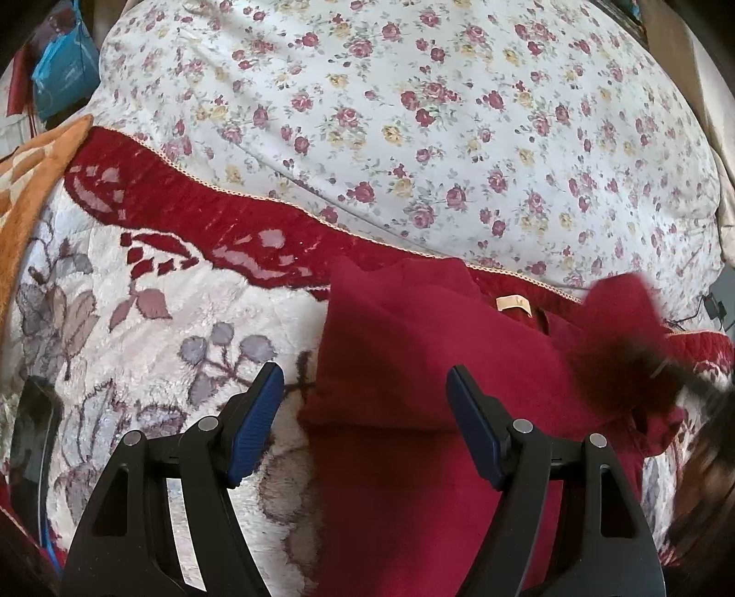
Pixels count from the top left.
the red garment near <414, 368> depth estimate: 169 mm
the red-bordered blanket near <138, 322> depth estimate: 191 mm
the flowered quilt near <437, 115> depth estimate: 275 mm
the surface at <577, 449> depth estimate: 61 mm
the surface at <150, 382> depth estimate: 154 mm
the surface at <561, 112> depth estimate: 252 mm
